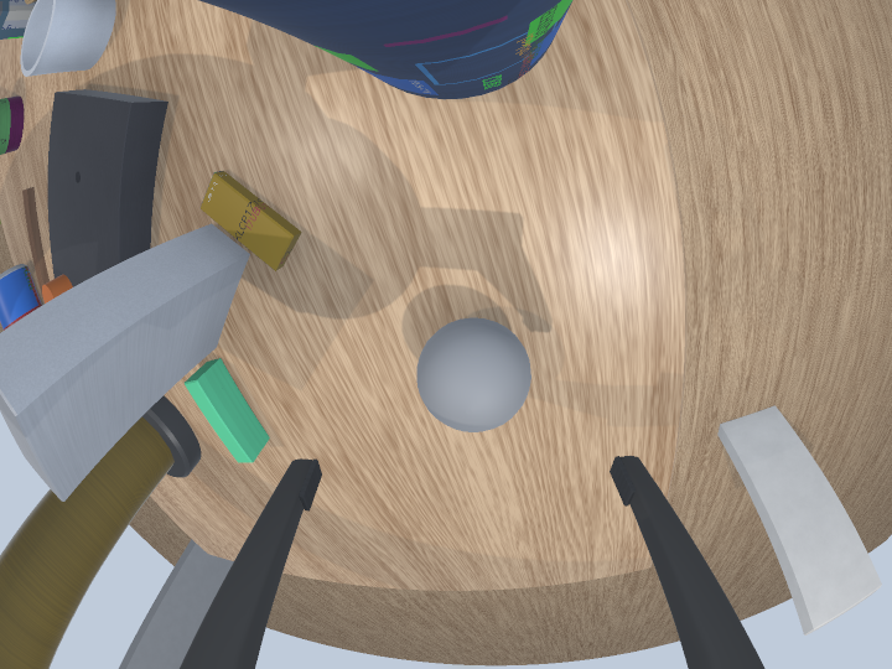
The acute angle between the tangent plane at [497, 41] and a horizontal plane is 90 deg.
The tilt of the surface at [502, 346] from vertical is 20 deg.
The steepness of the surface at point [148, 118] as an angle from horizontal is 90 deg.
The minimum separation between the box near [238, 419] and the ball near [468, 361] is 12 centimeters.
